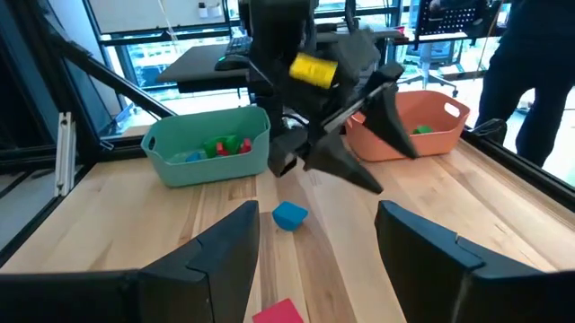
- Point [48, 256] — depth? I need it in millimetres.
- 364 millimetres
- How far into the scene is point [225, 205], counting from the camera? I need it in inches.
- 17.1 inches
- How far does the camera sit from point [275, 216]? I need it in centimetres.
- 38.0 centimetres
